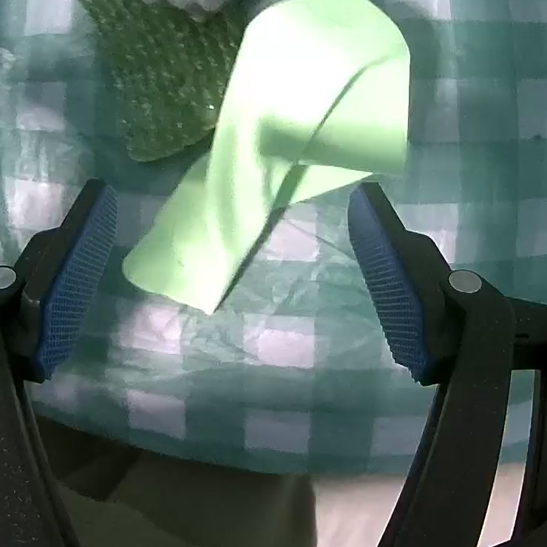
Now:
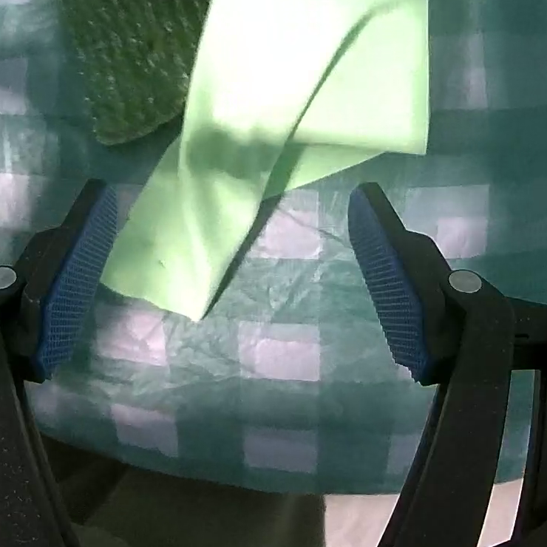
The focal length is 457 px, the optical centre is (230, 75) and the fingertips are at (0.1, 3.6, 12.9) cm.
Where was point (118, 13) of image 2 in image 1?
[154, 50]
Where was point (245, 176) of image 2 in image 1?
[258, 190]
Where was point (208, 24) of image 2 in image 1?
[236, 68]
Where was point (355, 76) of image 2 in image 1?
[351, 113]
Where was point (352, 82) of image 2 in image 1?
[349, 117]
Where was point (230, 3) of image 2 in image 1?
[255, 51]
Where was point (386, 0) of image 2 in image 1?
[378, 55]
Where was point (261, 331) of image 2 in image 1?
[264, 323]
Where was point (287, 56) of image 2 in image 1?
[301, 98]
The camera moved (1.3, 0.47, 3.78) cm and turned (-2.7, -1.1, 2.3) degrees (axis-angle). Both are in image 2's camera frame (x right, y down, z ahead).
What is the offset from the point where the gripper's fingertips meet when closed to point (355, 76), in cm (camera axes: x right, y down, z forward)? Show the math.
Match in image 1: (351, 113)
Lens distortion: too large to triangulate
Depth by eye: about 12.2 cm
Right of the camera = (x - centre x) * depth / focal length = (355 - 230) * 12.2 / 457 = 3.3 cm
Down from the camera = (y - centre y) * depth / focal length = (76 - 75) * 12.2 / 457 = 0.0 cm
From the fingertips = (right, down, depth) - fingertips = (3.3, 0.0, 12.2) - (0.1, 3.6, 12.9) = (3.2, -3.6, -0.7) cm
Would the fingertips close on that exact spot? no
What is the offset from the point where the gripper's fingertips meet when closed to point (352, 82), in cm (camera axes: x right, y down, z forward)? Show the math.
Match in image 1: (349, 117)
Lens distortion: too large to triangulate
Depth by eye: about 12.3 cm
Right of the camera = (x - centre x) * depth / focal length = (352 - 230) * 12.3 / 457 = 3.3 cm
Down from the camera = (y - centre y) * depth / focal length = (82 - 75) * 12.3 / 457 = 0.2 cm
From the fingertips = (right, down, depth) - fingertips = (3.3, 0.2, 12.3) - (0.1, 3.6, 12.9) = (3.2, -3.4, -0.6) cm
Would the fingertips close on that exact spot? no
